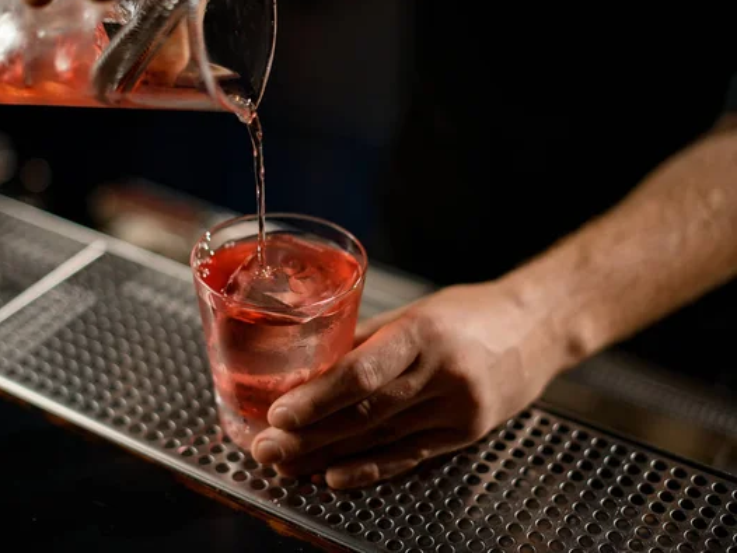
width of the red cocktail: 7.8 cm
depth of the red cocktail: 58.8 cm
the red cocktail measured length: 11.0 cm
